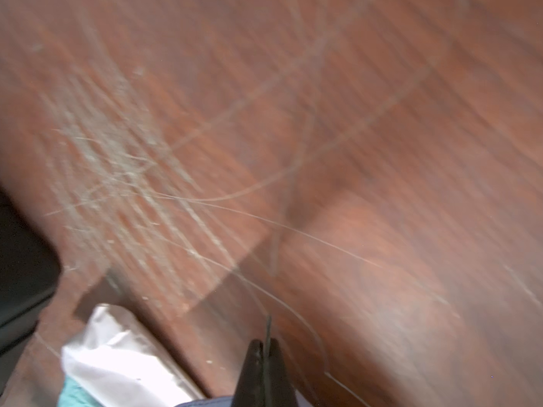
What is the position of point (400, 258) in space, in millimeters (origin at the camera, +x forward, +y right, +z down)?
(108, 54, 22)

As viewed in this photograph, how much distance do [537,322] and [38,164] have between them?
278 millimetres

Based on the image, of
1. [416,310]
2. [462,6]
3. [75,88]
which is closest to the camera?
[462,6]

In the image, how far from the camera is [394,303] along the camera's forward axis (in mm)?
115

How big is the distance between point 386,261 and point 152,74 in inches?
5.44

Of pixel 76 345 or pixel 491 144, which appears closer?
pixel 491 144

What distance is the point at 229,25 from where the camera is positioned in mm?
112

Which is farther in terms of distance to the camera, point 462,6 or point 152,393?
point 152,393

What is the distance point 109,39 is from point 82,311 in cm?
18.5

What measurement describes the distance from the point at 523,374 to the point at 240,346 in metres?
0.13

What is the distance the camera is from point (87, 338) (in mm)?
164

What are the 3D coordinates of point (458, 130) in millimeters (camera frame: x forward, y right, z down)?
(93, 67, -24)

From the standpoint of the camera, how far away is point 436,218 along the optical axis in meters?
0.10

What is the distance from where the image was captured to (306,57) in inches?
4.12

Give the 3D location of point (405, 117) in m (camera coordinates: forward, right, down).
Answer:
(0.098, 0.050, -0.030)

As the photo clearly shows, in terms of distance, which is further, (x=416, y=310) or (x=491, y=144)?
(x=416, y=310)

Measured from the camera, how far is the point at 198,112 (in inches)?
4.97

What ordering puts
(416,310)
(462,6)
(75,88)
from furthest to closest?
(75,88) → (416,310) → (462,6)

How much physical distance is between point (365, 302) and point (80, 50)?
0.629 ft

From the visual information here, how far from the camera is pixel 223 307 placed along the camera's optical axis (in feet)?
0.48

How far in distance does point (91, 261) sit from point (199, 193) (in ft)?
0.36

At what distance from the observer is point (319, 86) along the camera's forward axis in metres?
0.11

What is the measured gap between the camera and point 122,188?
15.4 cm
